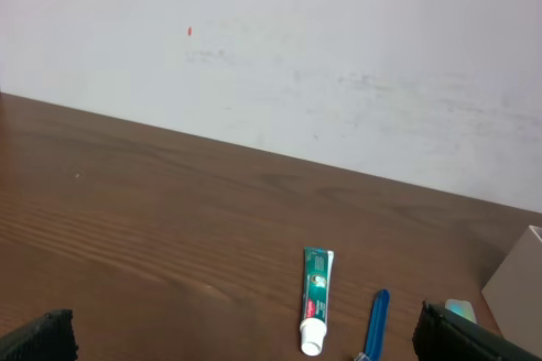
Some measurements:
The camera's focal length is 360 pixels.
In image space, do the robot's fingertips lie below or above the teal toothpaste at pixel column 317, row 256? below
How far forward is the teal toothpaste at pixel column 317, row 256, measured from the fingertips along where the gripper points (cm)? 23.7 cm
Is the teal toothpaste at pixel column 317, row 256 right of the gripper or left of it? right
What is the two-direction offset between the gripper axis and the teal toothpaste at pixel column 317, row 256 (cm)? right: 8.2 cm, down: 14.5 cm
